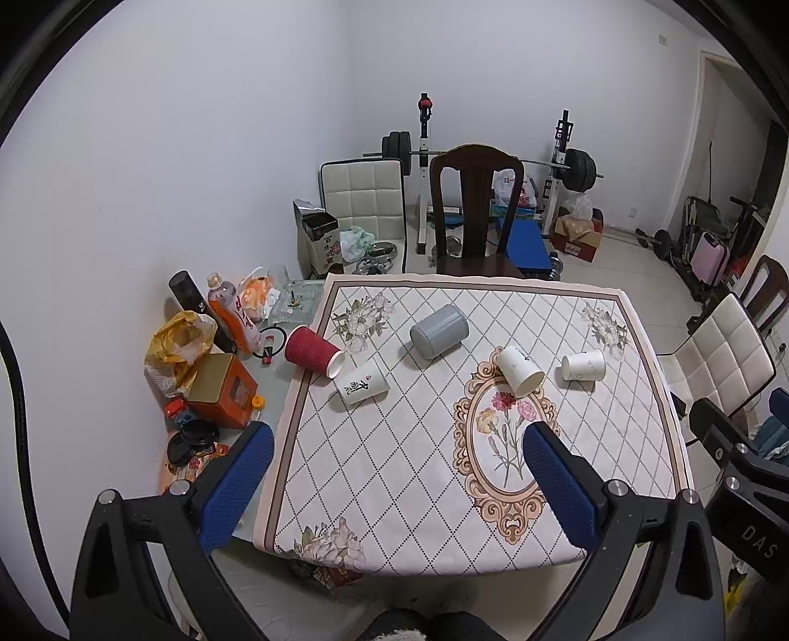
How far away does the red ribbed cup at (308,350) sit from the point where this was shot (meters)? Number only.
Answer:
0.575
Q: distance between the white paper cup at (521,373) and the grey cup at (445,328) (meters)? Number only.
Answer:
0.173
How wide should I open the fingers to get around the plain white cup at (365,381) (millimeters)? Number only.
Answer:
58
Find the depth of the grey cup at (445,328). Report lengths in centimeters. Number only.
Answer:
58.8
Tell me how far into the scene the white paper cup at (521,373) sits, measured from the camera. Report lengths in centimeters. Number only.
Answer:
52.1
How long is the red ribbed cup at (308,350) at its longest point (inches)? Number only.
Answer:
4.7
